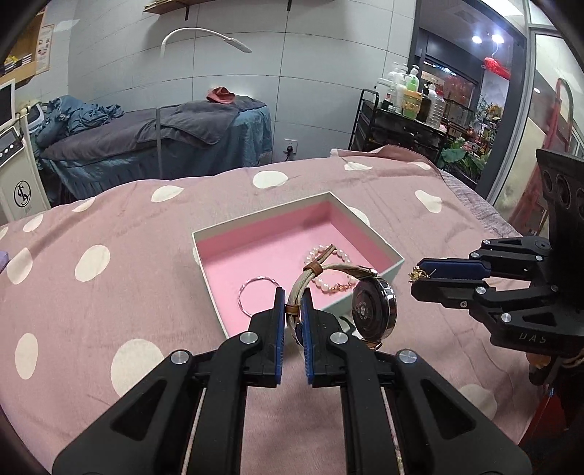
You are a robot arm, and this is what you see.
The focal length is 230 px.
Which sits in front relative to the camera, the box at pixel (x=365, y=234) or the spot at (x=180, y=126)? Answer: box at pixel (x=365, y=234)
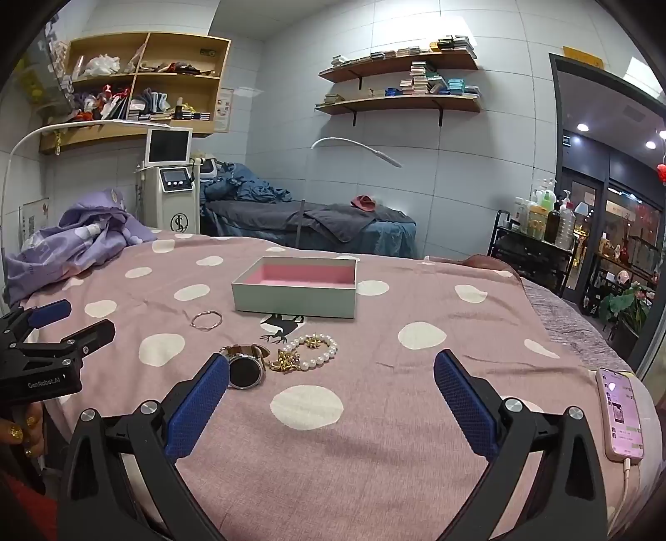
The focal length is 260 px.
Which sits in front relative to the camera, the wristwatch at pixel (x=246, y=368) or the spot at (x=381, y=295)? Answer: wristwatch at pixel (x=246, y=368)
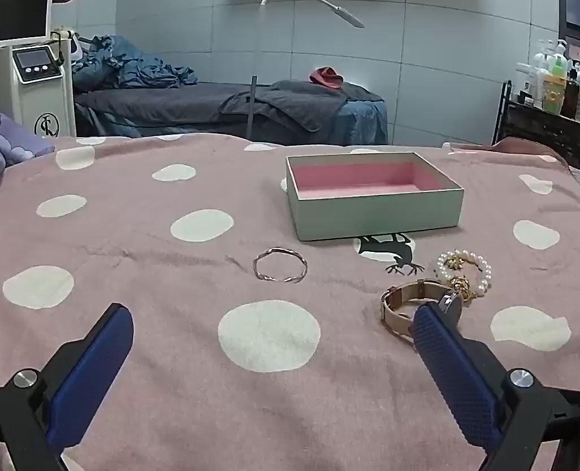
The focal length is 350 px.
Which sits in front relative to the camera, the spot at (x=546, y=143) or the screen at pixel (x=31, y=60)? Answer: spot at (x=546, y=143)
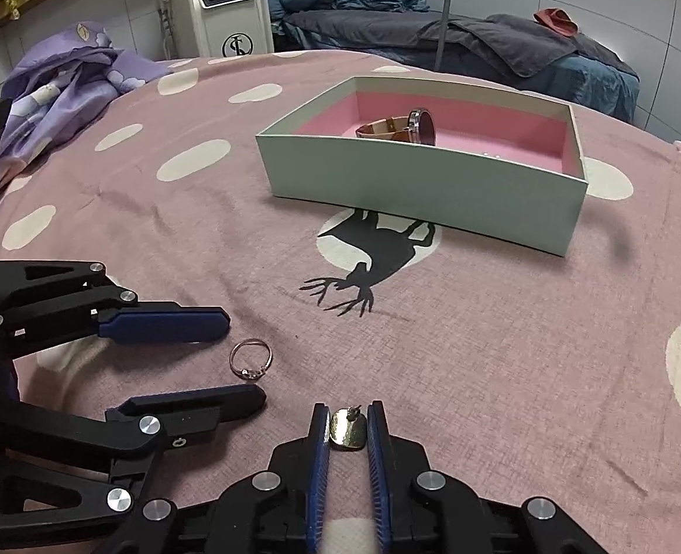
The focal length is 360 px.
Which sits in front relative to the camera, the box at pixel (x=426, y=196) or the small flat gold earring at pixel (x=347, y=429)? Answer: small flat gold earring
